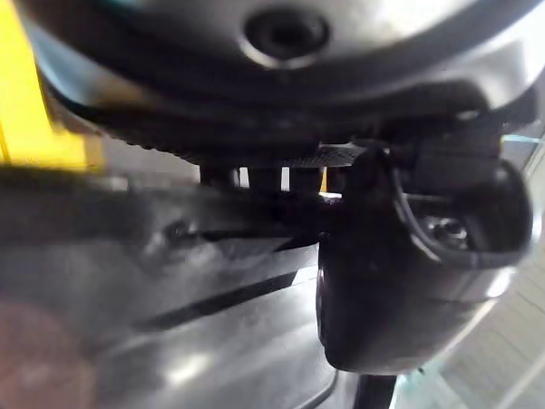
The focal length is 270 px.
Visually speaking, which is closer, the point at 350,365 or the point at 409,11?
the point at 409,11

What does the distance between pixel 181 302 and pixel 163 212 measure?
0.032 meters

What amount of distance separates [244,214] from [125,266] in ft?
0.109

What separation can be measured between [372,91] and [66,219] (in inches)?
2.59

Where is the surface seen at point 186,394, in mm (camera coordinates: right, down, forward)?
(-29, 65, 92)

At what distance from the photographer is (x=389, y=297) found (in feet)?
0.195

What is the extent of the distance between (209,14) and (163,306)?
0.074 m

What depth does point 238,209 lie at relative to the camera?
0.078 meters

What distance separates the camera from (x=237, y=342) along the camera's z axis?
0.330 ft

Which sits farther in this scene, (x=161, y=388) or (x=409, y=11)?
(x=161, y=388)

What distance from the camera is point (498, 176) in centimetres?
5.0

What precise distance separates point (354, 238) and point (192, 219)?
4.2 centimetres

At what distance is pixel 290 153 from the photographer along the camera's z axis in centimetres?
6.8

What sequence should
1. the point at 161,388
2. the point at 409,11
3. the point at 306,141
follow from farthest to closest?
1. the point at 161,388
2. the point at 306,141
3. the point at 409,11

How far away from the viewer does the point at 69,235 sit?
60 mm

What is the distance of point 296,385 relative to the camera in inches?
5.03

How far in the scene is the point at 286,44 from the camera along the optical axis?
0.142ft

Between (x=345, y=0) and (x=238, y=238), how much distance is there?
6.4 centimetres

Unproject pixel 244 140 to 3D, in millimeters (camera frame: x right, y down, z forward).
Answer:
(-6, -14, 62)

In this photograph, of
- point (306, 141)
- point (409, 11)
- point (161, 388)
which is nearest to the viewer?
point (409, 11)

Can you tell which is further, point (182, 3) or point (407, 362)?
point (407, 362)

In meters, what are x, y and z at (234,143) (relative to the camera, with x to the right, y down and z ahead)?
(-0.009, -0.014, 0.064)

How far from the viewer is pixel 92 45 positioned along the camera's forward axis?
0.151ft
